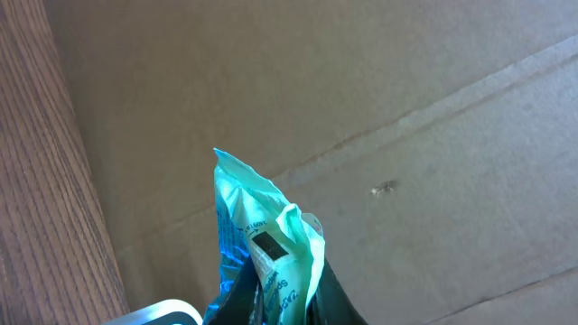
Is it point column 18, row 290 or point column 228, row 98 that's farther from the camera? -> point column 228, row 98
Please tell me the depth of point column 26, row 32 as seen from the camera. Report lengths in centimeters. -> 28.3
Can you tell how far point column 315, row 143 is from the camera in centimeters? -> 24.4
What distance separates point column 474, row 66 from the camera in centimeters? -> 22.8
